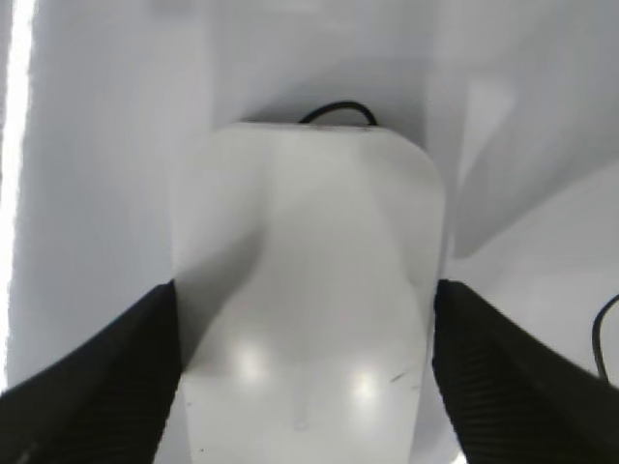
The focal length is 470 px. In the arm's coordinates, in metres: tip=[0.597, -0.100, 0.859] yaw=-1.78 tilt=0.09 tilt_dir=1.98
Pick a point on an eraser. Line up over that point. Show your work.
Eraser: pixel (309, 289)
Spot straight below the gripper: (307, 314)
Error right in the image ≈ 0.001 m
Error up in the image ≈ 0.011 m
Image right, in the arm's axes = (cos(yaw), sin(yaw)) = (cos(-1.78), sin(-1.78)) = (-0.208, -0.978)
Image up, in the arm's axes = (-sin(yaw), cos(yaw)) = (0.978, -0.208)
Move = error right × image right + error up × image up = 0.001 × (-0.208, -0.978) + 0.011 × (0.978, -0.208) = (0.011, -0.003) m
Goal = tip + move = (0.597, -0.100) + (0.011, -0.003) = (0.608, -0.103) m
Length of the move = √(0.011² + (-0.003)²) = 0.011 m
Already lined up (within 0.02 m)? 0.011 < 0.02, so yes
